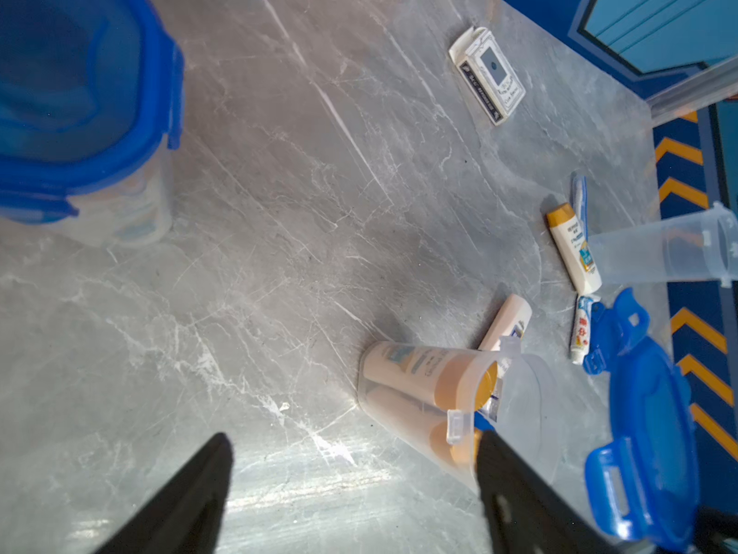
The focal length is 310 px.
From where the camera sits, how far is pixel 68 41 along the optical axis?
9.0 centimetres

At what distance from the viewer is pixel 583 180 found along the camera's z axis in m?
0.475

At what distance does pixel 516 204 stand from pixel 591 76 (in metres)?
0.330

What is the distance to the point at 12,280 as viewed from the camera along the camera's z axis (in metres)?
0.180

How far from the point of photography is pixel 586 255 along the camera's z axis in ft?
1.422

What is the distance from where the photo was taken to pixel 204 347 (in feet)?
0.743

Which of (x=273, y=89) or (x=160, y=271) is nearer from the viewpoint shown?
(x=160, y=271)

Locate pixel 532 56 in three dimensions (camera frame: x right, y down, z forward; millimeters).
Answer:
(242, -308, 467)

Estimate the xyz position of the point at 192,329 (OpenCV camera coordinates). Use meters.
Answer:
(-0.131, 0.036, 0.224)

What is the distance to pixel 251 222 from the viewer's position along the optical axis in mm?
251

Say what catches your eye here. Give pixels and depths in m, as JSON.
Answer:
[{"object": "lidded cup", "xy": [412, 393], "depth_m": 0.211}, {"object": "toothbrush", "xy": [579, 195], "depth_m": 0.470}]

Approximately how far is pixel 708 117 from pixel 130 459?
3.252 ft

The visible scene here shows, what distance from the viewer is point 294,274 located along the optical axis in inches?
10.41

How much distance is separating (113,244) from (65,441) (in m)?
0.119

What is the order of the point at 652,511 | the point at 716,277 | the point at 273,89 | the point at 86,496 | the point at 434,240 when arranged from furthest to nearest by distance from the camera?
the point at 716,277
the point at 434,240
the point at 273,89
the point at 86,496
the point at 652,511

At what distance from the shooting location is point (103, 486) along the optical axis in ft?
0.632

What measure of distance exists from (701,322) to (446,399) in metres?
0.719

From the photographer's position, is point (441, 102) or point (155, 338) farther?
point (441, 102)
